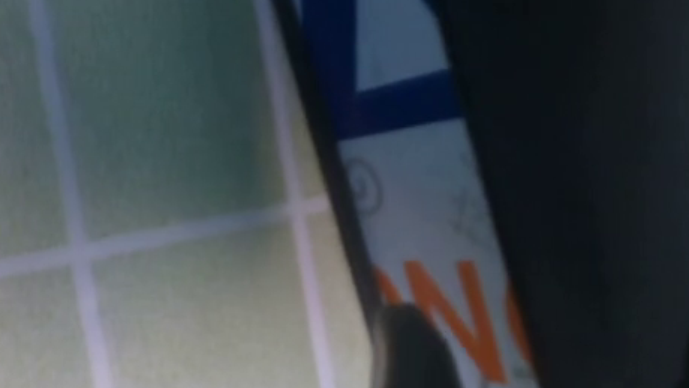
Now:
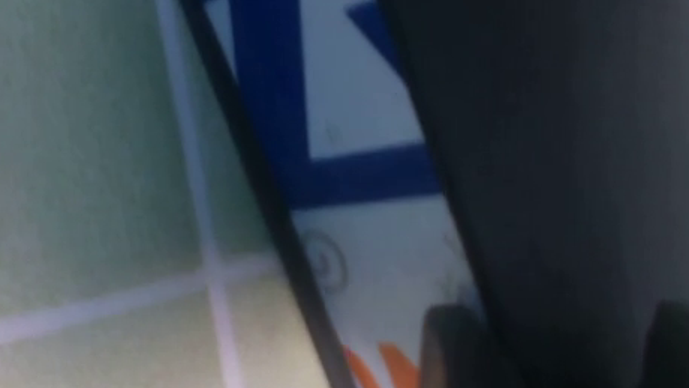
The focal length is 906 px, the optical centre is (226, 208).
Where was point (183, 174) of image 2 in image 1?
[272, 125]
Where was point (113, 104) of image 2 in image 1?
[214, 65]
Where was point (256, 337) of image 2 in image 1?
[333, 265]
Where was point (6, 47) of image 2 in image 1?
[130, 18]
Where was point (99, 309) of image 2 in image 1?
[200, 232]
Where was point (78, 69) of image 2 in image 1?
[187, 36]
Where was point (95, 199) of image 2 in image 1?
[198, 143]
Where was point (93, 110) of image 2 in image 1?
[198, 70]
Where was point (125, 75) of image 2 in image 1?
[225, 42]
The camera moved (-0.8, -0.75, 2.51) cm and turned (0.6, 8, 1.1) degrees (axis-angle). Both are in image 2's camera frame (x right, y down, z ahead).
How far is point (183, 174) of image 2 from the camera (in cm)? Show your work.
In image 1: (272, 125)
Lens distortion: small
Without the rotation = (272, 125) rotated by (-0.6, -8, -1.1) degrees = (144, 135)
Disparity in x = 144 - 183 = -39 px
Pixels from centre = 144 - 226 = -82 px
Depth = (focal length · move right - pixels from centre · move ahead) / disparity = (906 · (-0.8) - (-82) · 2.51) / (-39) = (-724.8 - (-205.82)) / (-39) = -518.98 / (-39) = 13.3 cm
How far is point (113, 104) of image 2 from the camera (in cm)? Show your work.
In image 1: (214, 65)
Lens distortion: small
Without the rotation = (214, 65) rotated by (-0.6, -8, -1.1) degrees = (84, 75)
Disparity in x = 84 - 113 = -29 px
Pixels from centre = 84 - 226 = -142 px
Depth = (focal length · move right - pixels from centre · move ahead) / disparity = (906 · (-0.8) - (-142) · 2.51) / (-29) = (-724.8 - (-356.42)) / (-29) = -368.38 / (-29) = 12.7 cm
